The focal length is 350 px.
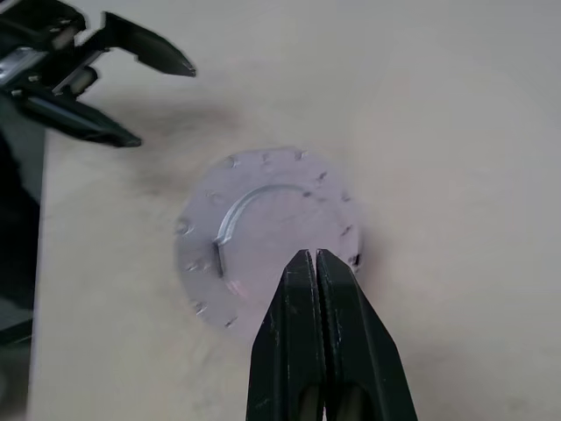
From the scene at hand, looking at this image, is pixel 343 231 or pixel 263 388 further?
pixel 343 231

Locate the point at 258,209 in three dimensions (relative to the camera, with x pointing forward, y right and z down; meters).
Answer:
(0.153, -0.007, 0.000)

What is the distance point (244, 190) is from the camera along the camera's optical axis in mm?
153

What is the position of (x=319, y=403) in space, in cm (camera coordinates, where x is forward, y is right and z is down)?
(5.9, 0.8, 3.4)

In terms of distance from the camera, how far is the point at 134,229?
243 mm

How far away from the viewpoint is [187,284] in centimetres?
14.2

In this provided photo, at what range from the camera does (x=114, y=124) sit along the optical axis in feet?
0.667

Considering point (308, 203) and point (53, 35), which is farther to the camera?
point (53, 35)

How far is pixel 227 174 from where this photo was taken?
15.2 cm

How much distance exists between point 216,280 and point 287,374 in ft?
0.292

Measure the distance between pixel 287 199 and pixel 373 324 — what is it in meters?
0.090

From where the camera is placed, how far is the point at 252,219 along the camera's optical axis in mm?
153

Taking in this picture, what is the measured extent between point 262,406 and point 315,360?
1.2 cm

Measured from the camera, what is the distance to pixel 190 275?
0.144 m

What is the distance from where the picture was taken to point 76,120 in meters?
0.203

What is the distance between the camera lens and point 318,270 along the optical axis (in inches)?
3.34

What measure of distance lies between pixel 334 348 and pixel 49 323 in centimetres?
20.6

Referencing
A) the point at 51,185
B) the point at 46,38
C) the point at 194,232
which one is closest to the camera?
the point at 194,232

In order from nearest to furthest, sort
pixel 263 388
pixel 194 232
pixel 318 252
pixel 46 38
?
1. pixel 263 388
2. pixel 318 252
3. pixel 194 232
4. pixel 46 38

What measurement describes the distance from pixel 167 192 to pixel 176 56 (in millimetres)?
98

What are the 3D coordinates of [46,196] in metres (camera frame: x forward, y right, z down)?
(0.270, -0.179, -0.011)

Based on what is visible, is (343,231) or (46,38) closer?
(343,231)

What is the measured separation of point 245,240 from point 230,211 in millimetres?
14
